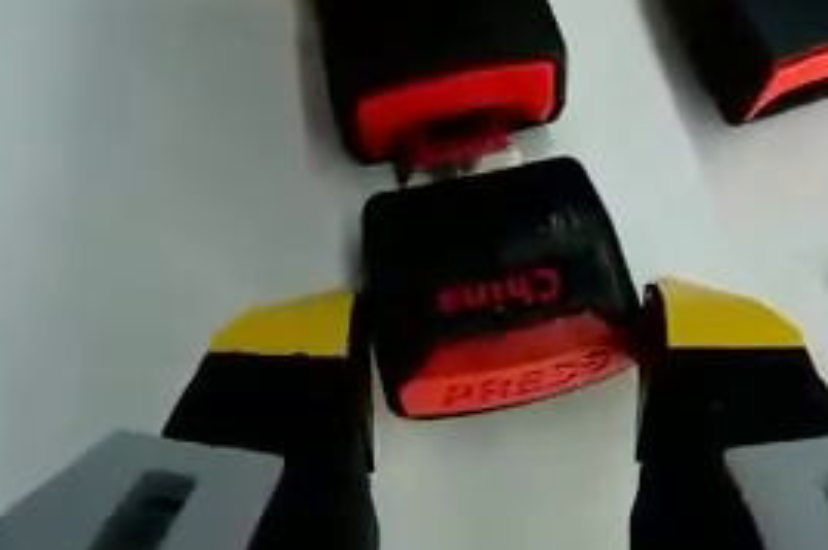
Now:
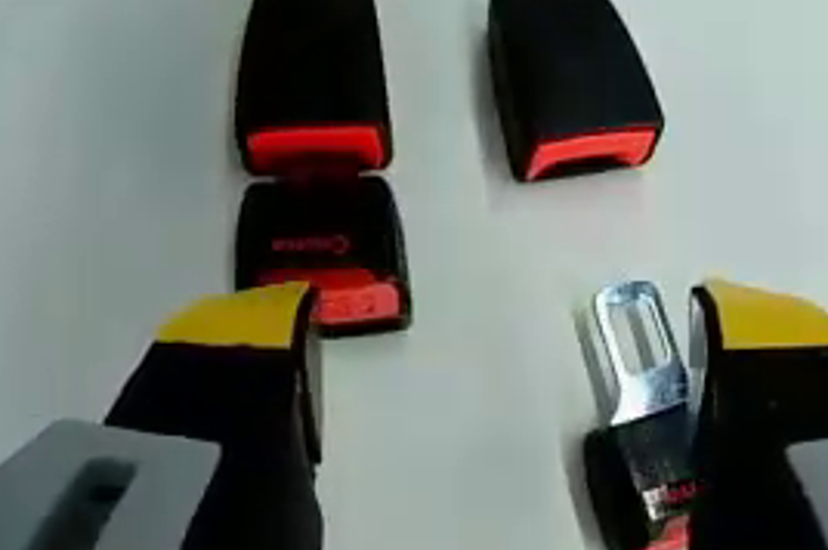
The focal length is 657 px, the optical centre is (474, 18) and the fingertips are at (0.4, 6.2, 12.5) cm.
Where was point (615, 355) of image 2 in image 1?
out of view
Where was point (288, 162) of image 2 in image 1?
[417, 131]
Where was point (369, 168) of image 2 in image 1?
[536, 127]
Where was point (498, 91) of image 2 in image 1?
[676, 6]
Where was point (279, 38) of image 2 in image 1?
out of view
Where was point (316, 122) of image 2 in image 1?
[453, 68]
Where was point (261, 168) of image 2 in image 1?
[375, 145]
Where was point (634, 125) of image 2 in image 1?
out of view
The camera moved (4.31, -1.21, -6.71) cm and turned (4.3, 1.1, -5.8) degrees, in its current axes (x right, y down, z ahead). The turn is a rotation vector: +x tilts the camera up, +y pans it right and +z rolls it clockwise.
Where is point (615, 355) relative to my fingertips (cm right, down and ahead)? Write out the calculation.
Match in image 1: out of view, so can't triangulate
Depth by eye ≈ 18.5 cm
Right of the camera ≈ 4.4 cm
Down from the camera ≈ 10.7 cm
Offset = (right, down, depth) − fingertips = (4.4, 10.7, 18.5) − (0.4, 6.2, 12.5) = (4.0, 4.5, 6.0) cm
Would closing now pinch that exact spot? no
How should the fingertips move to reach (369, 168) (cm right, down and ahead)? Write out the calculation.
Match in image 1: (536, 127)
Lens distortion: small
With the camera's turn undone = (536, 127) rotated by (-4.3, -1.1, 5.8) degrees = (510, 183)
Parallax in x = 510 − 369 = 141 px
Pixels from centre = 510 − 474 = 36 px
Depth = (focal length × move right − pixels from centre × move ahead) ÷ parallax = (657 × 4.31 − 36 × (-6.71)) ÷ 141 = (2831.67 − (-241.56)) ÷ 141 = 3073.23 ÷ 141 = 21.8 cm
Right of the camera ≈ -3.6 cm
Down from the camera ≈ 5.1 cm
Offset = (right, down, depth) − fingertips = (-3.6, 5.1, 21.8) − (0.4, 6.2, 12.5) = (-4.0, -1.1, 9.3) cm
Would closing now pinch that exact spot? no
